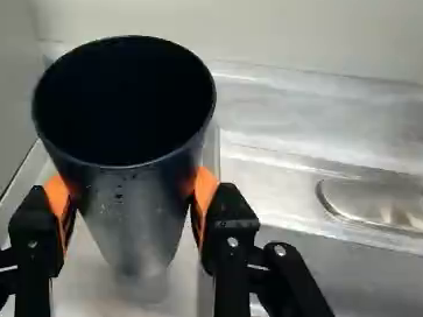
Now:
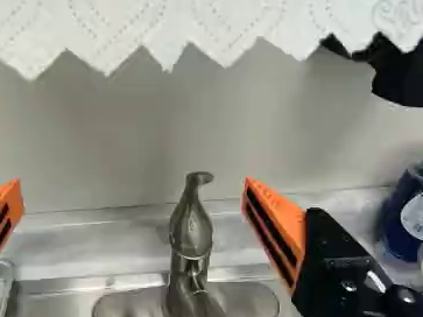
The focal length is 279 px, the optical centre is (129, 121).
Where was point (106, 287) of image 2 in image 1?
[327, 171]
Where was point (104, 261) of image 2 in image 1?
[320, 145]
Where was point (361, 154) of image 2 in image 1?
out of view
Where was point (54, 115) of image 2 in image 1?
out of view
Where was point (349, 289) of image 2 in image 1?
on the gripper
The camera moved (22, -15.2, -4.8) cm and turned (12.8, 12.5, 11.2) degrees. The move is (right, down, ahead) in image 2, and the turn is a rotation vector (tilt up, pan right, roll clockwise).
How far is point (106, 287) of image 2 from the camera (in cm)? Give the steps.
In image 1: (327, 171)
Lens distortion: small
Corrected for the turn = (327, 171) rotated by (-12.8, -12.5, -11.2) degrees = (265, 196)
Disparity in x = 265 - 106 = 159 px
Pixels from centre = 265 - 129 = 136 px
Depth = (focal length * move right - pixels from centre * move ahead) / disparity = (279 * 22 - 136 * (-4.8)) / 159 = (6138 - (-652.8)) / 159 = 6790.8 / 159 = 42.7 cm
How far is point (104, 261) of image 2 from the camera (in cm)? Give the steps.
In image 1: (320, 145)
Lens distortion: small
Corrected for the turn = (320, 145) rotated by (-12.8, -12.5, -11.2) degrees = (252, 174)
Disparity in x = 252 - 104 = 148 px
Pixels from centre = 252 - 129 = 123 px
Depth = (focal length * move right - pixels from centre * move ahead) / disparity = (279 * 22 - 123 * (-4.8)) / 148 = (6138 - (-590.4)) / 148 = 6728.4 / 148 = 45.5 cm
